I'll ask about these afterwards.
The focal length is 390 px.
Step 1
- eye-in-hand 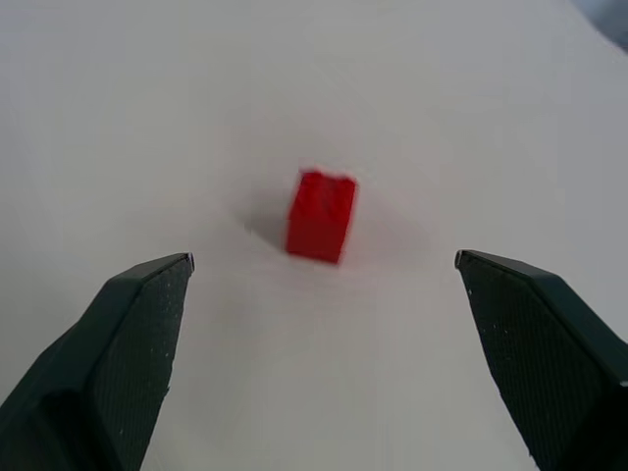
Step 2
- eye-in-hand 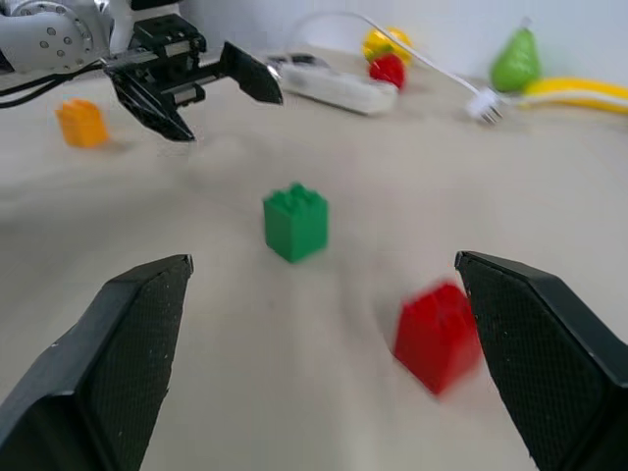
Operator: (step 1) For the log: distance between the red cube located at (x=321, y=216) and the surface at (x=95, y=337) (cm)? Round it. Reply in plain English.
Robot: Measured point to point, the red cube located at (x=321, y=216) and the surface at (x=95, y=337) are 13 centimeters apart.
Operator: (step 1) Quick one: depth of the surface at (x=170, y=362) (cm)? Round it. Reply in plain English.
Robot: From the lens, the surface at (x=170, y=362) is about 9 centimeters away.
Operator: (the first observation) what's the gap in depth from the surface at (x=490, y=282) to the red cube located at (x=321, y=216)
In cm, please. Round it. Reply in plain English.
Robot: Relative to the surface at (x=490, y=282), the red cube located at (x=321, y=216) is further back by 9 centimeters.
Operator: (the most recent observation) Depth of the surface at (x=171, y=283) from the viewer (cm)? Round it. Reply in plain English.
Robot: The camera depth at the surface at (x=171, y=283) is 9 centimeters.
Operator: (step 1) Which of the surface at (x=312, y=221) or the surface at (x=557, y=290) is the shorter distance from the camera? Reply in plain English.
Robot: Between the surface at (x=312, y=221) and the surface at (x=557, y=290), the one more in the foreground is the surface at (x=557, y=290).
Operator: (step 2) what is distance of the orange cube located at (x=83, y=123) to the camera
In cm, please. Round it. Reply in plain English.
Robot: In camera coordinates, the orange cube located at (x=83, y=123) has a depth of 41 centimeters.
